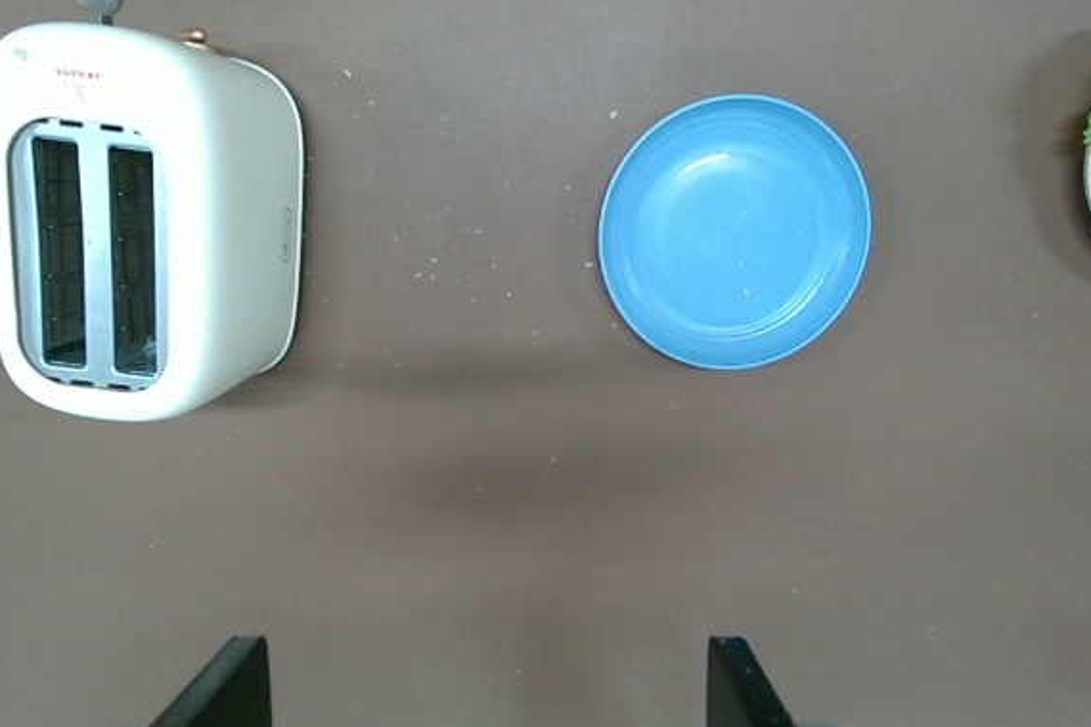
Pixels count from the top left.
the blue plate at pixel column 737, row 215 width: 198 mm
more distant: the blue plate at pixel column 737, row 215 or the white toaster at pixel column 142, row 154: the blue plate
